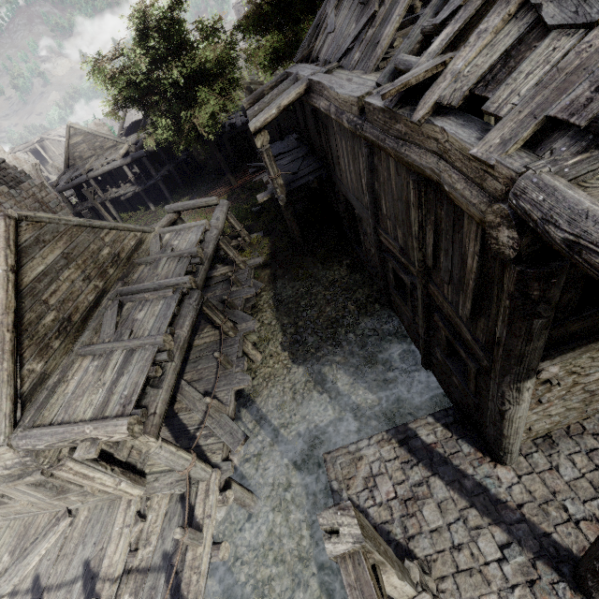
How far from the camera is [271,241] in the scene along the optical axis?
14781 mm

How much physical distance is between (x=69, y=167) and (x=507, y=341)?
132 feet

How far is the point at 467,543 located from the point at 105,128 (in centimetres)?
4980

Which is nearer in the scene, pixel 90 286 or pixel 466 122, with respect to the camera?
pixel 466 122

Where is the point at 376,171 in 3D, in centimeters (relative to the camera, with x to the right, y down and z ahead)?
(174, -288, 675)

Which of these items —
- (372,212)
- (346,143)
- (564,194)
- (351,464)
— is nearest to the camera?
(564,194)

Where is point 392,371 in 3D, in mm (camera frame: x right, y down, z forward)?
(2925, 2249, 9406)

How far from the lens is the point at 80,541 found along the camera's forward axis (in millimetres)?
7297

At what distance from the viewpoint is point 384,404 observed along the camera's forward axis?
891 centimetres

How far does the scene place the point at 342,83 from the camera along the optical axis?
771cm

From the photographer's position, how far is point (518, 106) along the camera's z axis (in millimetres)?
3107

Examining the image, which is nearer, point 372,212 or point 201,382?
point 372,212

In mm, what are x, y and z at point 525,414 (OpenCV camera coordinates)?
(3682, 1868, 4879)

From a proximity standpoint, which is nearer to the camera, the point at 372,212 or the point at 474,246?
the point at 474,246

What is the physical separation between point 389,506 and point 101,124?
48.7 m

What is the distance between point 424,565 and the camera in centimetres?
528

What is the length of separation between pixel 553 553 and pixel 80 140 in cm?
3957

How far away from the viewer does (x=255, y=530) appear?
812cm

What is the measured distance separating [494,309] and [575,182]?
1895mm

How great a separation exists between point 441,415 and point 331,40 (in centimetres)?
1247

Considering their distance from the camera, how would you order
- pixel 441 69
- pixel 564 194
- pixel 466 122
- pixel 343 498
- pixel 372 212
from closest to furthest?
pixel 564 194
pixel 466 122
pixel 441 69
pixel 343 498
pixel 372 212

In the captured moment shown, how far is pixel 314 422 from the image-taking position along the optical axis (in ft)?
30.7

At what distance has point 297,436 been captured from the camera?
9.30 m
